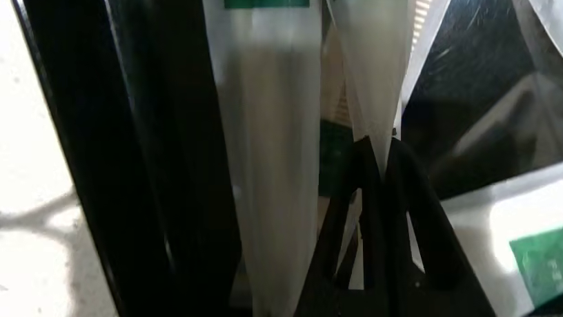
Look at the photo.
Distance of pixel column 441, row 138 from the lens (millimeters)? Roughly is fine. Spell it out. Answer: one hundred fifty-six millimetres
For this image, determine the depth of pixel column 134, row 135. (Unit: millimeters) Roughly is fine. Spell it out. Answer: one hundred sixty-five millimetres
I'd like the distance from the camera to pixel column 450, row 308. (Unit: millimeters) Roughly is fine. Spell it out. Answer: seventy-five millimetres
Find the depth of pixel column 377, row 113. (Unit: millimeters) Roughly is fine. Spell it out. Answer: one hundred fifteen millimetres
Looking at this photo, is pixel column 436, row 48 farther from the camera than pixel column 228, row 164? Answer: no
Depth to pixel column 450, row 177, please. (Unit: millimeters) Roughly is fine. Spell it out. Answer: one hundred sixty millimetres
